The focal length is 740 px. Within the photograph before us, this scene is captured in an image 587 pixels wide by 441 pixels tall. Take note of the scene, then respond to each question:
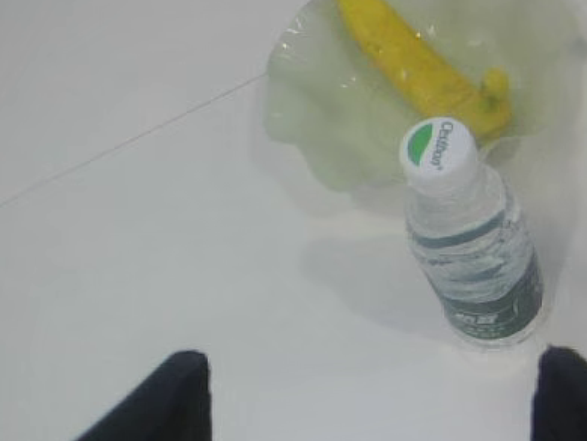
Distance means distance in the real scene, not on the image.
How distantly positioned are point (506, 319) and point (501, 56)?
224 millimetres

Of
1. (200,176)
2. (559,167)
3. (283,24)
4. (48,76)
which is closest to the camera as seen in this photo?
(559,167)

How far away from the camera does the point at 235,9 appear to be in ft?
2.236

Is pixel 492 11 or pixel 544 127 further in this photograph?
pixel 492 11

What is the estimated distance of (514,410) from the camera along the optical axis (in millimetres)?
414

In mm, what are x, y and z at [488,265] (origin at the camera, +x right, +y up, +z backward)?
(93, -22, -346)

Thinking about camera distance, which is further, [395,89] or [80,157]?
[80,157]

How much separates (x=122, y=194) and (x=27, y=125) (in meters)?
0.152

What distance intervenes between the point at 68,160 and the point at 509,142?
0.382m

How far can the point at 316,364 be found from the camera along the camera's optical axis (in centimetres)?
47.5

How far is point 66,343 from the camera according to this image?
1.840ft

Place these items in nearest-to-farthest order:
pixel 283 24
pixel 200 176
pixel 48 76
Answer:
pixel 200 176 → pixel 283 24 → pixel 48 76

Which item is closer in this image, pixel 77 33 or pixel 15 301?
pixel 15 301

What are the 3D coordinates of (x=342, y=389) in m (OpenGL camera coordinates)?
(0.031, -0.105, -0.461)

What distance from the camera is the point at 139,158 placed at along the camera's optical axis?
2.064ft

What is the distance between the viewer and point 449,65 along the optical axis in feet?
1.708

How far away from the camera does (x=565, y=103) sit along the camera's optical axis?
50.2 cm

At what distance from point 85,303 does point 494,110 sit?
1.089ft

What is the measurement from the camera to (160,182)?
607 mm

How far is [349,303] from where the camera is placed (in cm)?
48.8

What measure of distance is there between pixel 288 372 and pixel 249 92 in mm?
250

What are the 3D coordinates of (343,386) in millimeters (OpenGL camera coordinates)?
(31, -103, -461)

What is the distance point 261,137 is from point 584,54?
0.824 ft
